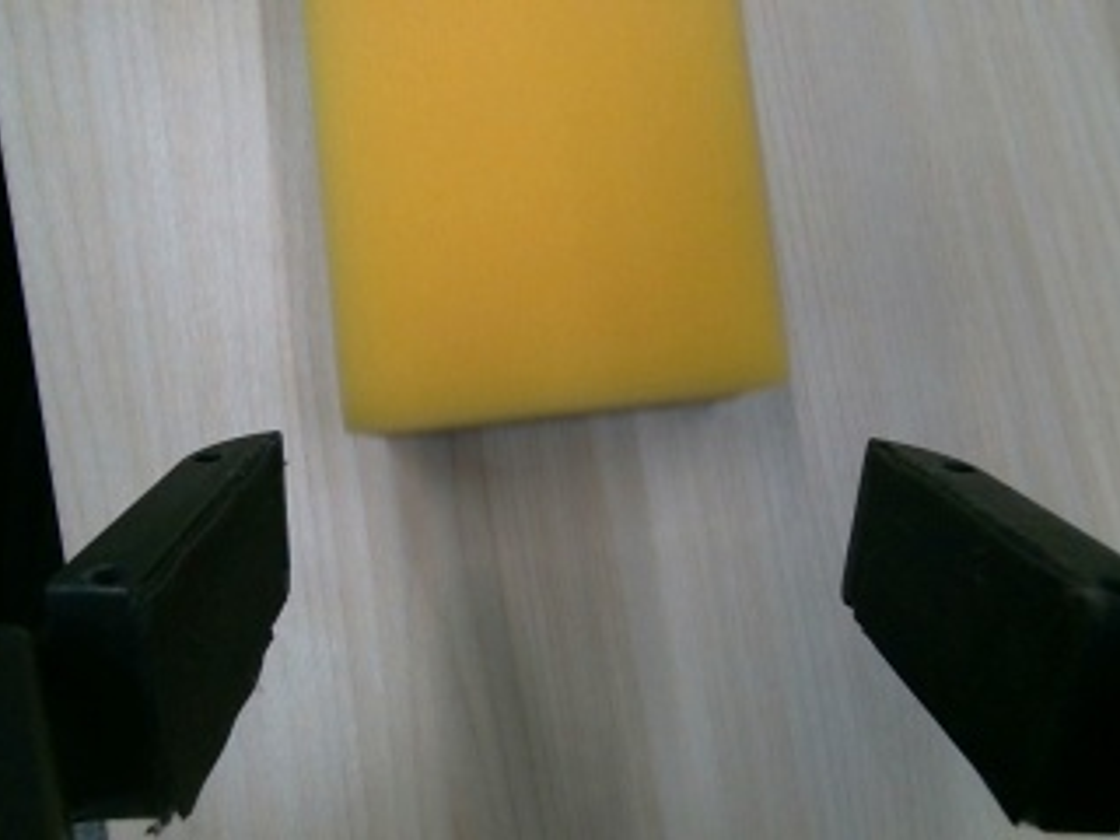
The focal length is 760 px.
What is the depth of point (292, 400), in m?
0.150
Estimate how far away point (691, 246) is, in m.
0.117
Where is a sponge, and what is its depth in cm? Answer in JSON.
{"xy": [547, 197], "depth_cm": 11.7}
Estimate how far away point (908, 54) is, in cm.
15.1
